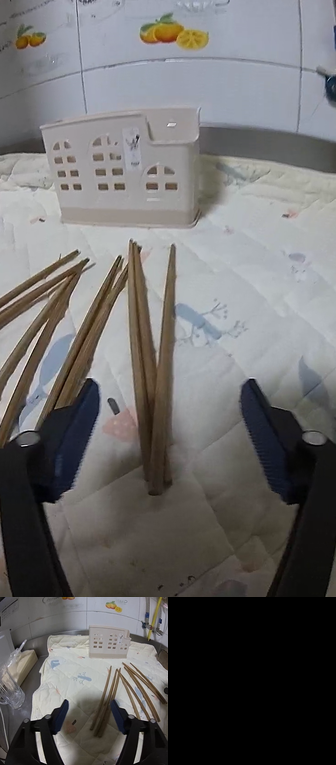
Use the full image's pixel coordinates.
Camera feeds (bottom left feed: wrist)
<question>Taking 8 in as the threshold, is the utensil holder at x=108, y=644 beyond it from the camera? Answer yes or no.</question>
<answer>yes</answer>
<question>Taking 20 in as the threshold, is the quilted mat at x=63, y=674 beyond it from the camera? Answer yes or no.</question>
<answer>no</answer>
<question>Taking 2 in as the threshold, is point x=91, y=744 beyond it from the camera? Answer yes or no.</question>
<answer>yes</answer>
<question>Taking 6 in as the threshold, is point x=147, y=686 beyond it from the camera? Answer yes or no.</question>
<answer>yes</answer>
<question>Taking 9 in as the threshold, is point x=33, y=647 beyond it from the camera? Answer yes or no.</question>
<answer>yes</answer>
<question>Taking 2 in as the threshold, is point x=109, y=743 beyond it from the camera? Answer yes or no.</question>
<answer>yes</answer>
